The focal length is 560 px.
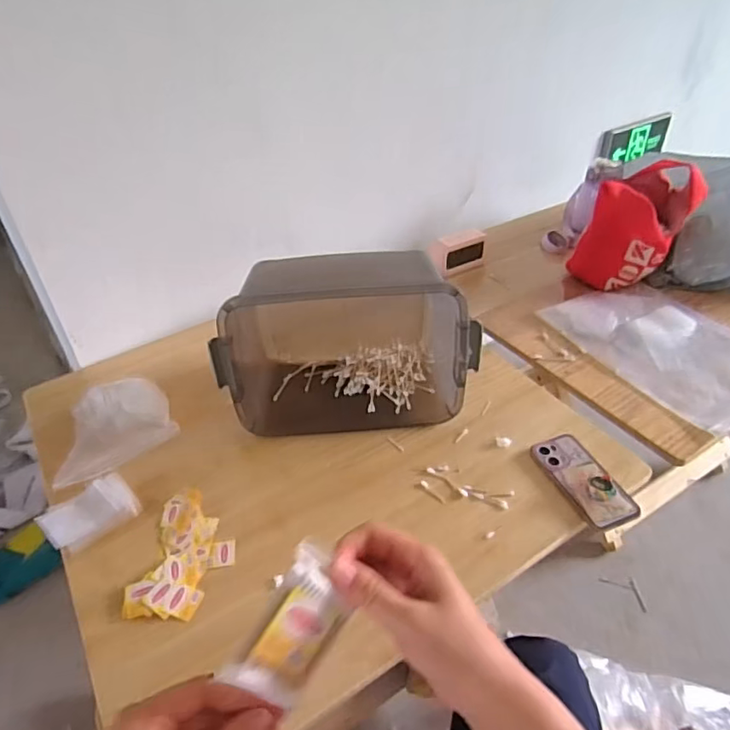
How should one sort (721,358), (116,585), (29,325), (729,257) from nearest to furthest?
1. (116,585)
2. (721,358)
3. (729,257)
4. (29,325)

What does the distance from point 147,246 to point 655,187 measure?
1.113 meters

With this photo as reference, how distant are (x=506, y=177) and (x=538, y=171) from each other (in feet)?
0.438

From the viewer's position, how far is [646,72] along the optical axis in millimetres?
1758

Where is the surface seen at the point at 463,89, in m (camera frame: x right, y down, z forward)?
(0.245, -0.686, 1.382)

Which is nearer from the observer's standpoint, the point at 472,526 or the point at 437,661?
the point at 437,661

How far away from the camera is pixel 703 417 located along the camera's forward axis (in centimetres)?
92.8

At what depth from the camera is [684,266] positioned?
4.145 ft

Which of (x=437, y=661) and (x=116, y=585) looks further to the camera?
(x=116, y=585)

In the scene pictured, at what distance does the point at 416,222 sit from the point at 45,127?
872mm

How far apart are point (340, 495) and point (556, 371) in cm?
47.8

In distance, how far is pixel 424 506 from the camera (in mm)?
804

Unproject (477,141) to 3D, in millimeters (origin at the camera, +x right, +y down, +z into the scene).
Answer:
(303, -600, 1490)

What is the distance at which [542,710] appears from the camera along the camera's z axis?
31.5cm

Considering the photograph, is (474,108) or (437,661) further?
(474,108)

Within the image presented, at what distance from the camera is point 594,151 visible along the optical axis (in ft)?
5.849

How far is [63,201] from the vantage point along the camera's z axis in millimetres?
987

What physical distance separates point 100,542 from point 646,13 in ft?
6.327

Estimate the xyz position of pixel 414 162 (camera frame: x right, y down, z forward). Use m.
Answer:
(0.126, -0.510, 1.401)

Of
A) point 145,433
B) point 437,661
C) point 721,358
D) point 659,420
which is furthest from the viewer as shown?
point 721,358

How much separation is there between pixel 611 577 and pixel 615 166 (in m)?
0.983

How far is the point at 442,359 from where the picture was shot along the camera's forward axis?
1002 mm

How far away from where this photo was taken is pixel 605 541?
1.323 metres
